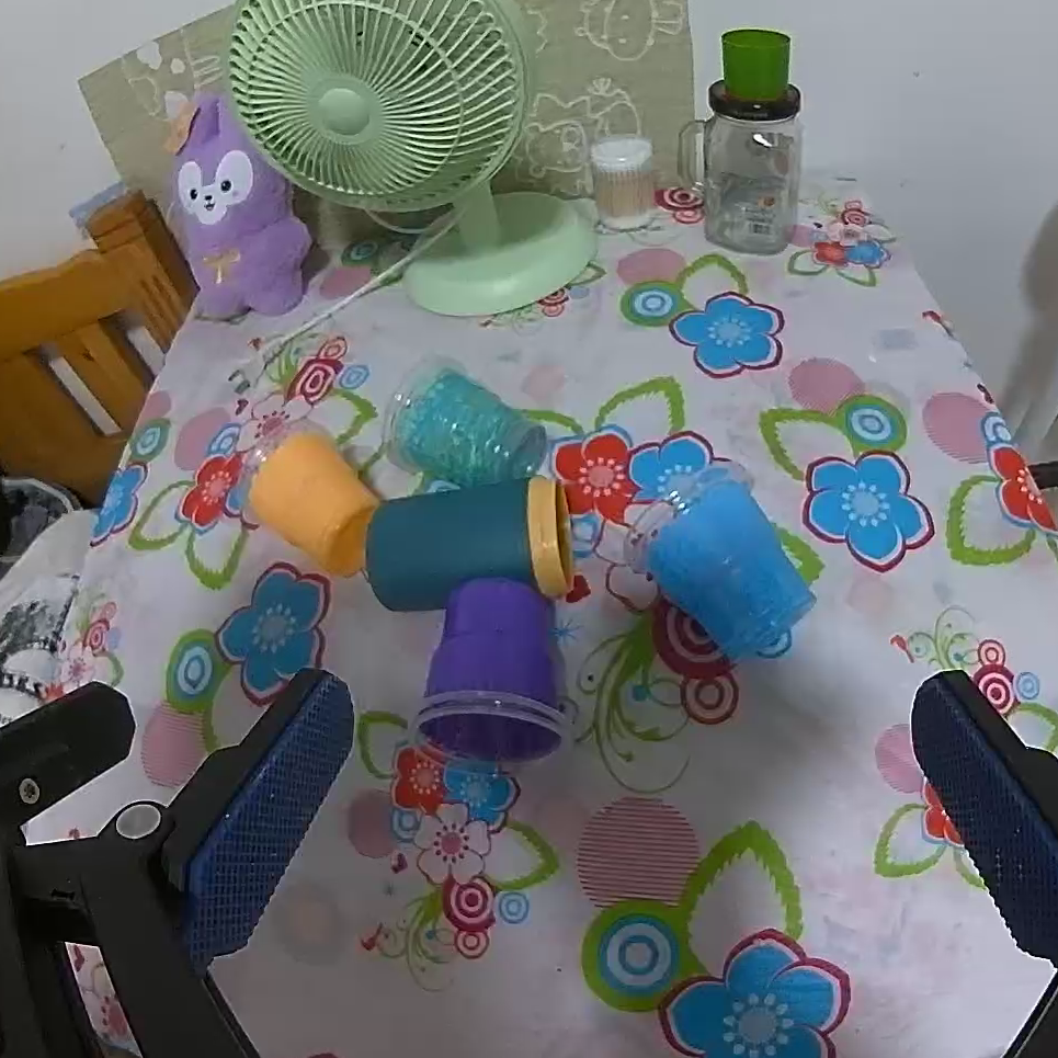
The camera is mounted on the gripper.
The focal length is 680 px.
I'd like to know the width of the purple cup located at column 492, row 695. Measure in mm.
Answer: 60 mm
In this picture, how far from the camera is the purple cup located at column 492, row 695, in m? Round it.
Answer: 0.27 m
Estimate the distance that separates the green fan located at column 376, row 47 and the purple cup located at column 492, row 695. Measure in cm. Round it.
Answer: 35 cm
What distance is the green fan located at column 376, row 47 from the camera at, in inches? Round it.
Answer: 12 in
